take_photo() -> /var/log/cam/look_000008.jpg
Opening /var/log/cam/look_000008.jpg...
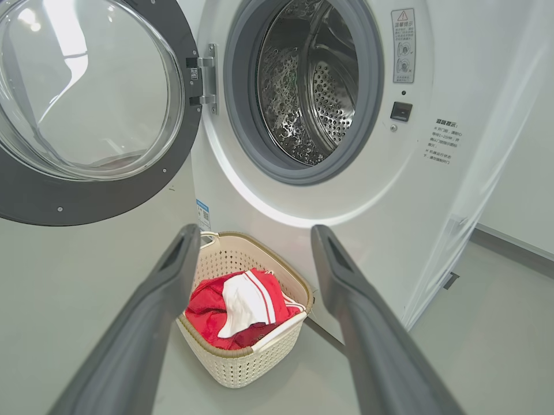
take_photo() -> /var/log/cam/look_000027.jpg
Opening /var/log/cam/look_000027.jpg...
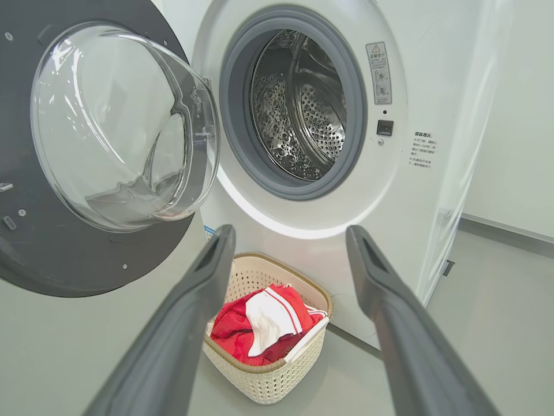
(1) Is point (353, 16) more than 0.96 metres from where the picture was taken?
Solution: No.
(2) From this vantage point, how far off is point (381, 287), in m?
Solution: 0.077
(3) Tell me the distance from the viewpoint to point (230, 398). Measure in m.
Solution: 0.493
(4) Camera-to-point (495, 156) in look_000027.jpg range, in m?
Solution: 0.794
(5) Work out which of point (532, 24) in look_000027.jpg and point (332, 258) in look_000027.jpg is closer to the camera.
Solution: point (332, 258) in look_000027.jpg
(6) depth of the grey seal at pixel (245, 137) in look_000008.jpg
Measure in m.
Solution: 0.577
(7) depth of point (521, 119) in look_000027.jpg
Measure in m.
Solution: 0.733
